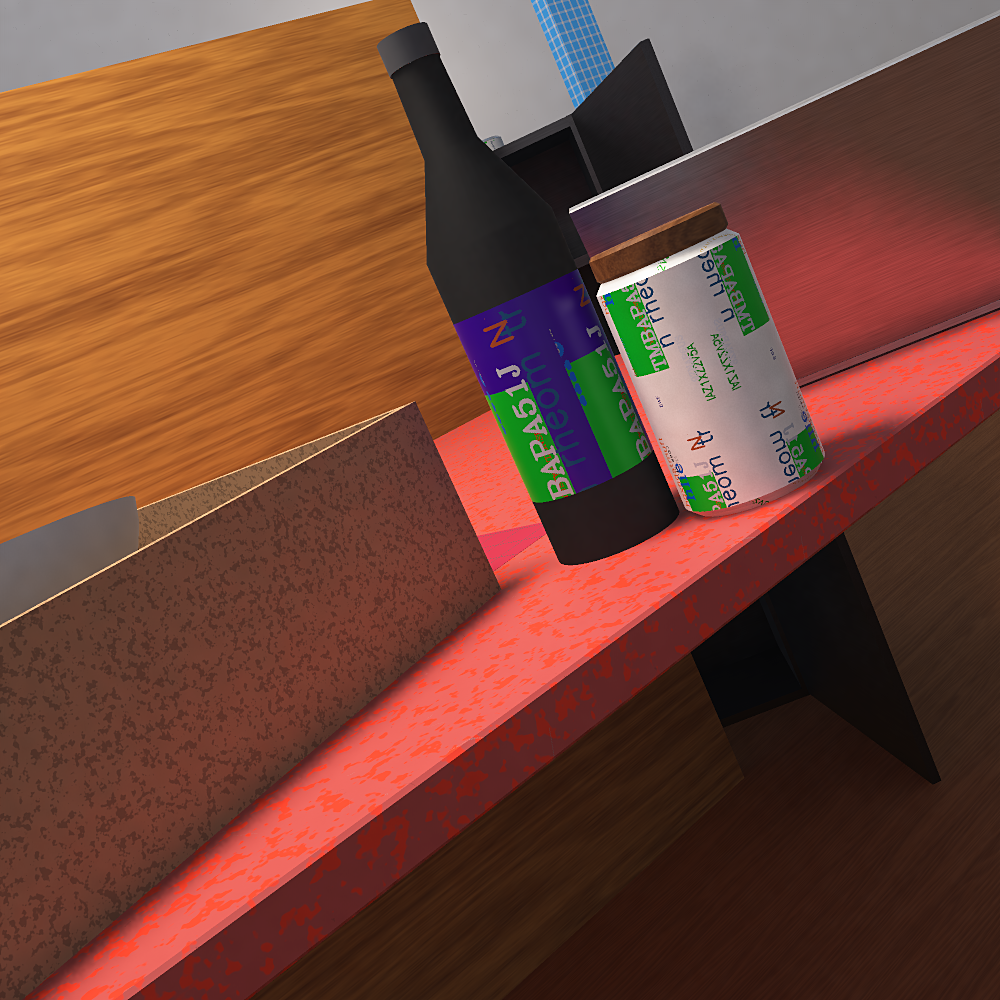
foreground pick, point (807, 210) vs the jar located at (708, 364): jar located at (708, 364)
distance between the jar located at (708, 364) and the laptop located at (852, 203) (cm): 26.1
farther object (the bottle located at (528, 326) | the laptop located at (852, 203)): laptop
straight-line distance the bottle located at (528, 326) to point (169, 860) (cm): 31.4
depth at point (541, 451) (cm): 61.4
range to point (690, 778) (cm): 177.8
point (249, 638) camera depth (cm): 51.0
